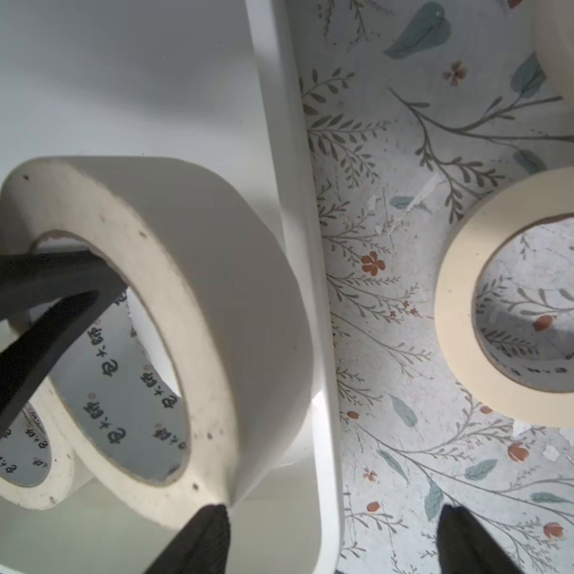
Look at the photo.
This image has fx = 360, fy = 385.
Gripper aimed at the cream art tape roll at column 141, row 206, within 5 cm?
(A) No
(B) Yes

(A)

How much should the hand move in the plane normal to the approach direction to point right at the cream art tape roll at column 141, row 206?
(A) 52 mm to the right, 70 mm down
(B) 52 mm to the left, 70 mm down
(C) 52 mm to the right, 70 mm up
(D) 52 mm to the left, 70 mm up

(D)

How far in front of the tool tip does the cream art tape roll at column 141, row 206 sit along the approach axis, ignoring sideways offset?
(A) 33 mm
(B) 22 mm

(A)

